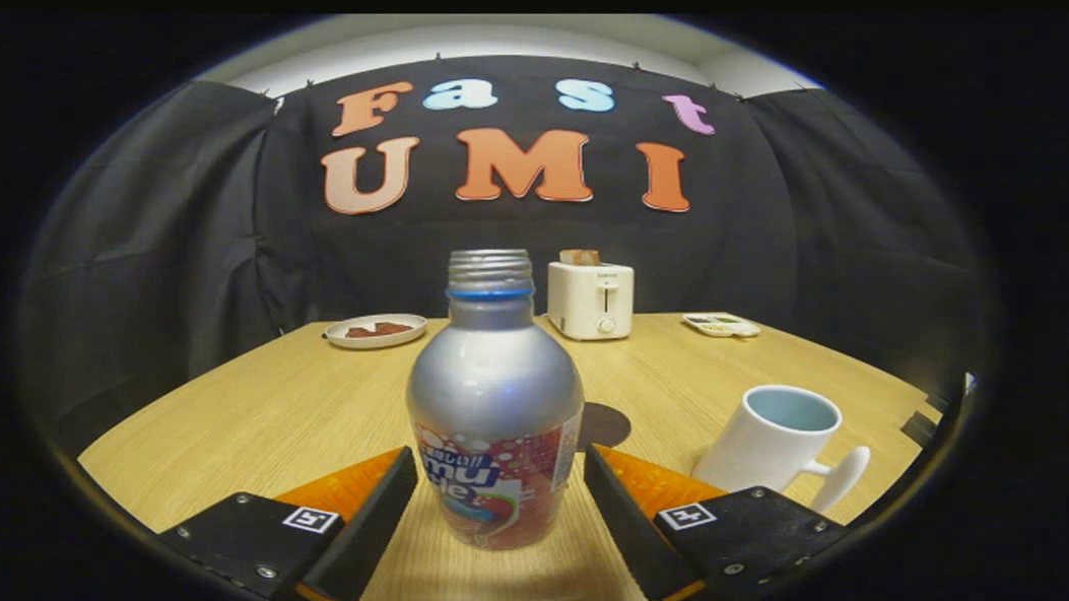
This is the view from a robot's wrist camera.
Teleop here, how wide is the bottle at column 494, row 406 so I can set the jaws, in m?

0.065 m.

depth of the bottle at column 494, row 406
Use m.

0.105 m.

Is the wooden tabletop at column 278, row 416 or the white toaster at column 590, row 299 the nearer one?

The wooden tabletop.

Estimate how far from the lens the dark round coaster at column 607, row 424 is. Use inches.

10.5 in.

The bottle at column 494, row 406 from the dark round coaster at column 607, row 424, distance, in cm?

20.1 cm.

